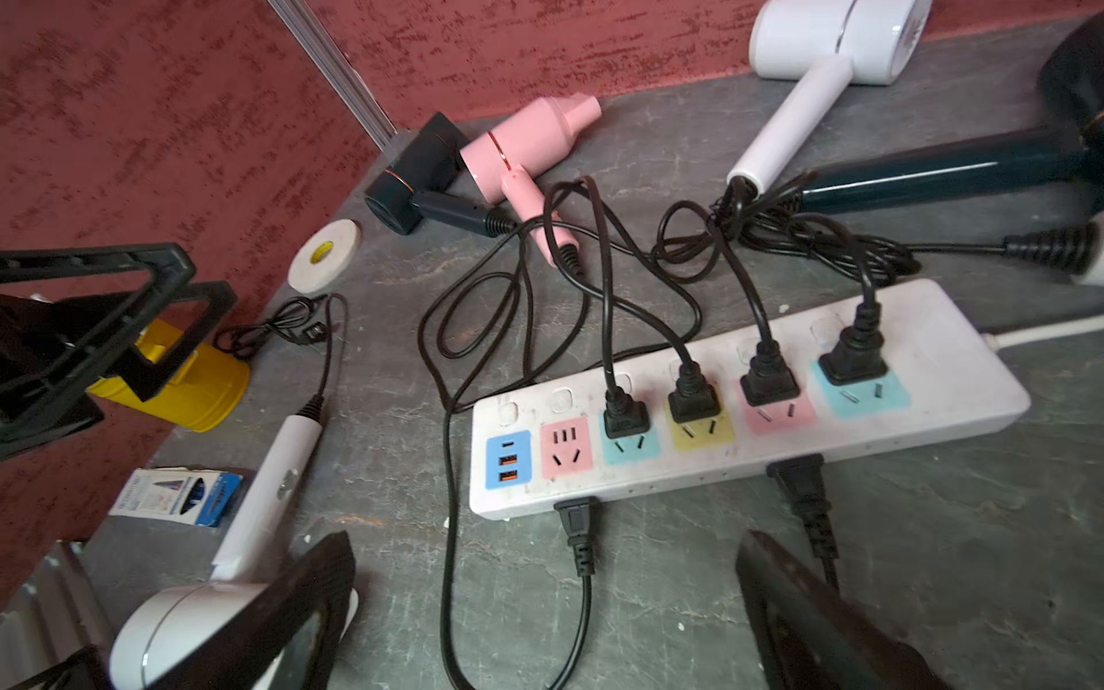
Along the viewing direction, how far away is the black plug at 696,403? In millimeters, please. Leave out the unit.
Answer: 220
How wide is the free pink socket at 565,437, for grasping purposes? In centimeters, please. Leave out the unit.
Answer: 3.3
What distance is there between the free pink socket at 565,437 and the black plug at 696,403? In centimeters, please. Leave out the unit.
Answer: 8.6
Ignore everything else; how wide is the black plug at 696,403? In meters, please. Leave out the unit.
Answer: 0.025
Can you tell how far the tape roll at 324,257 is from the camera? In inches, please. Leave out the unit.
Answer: 22.6
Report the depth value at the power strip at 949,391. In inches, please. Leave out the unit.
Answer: 7.5
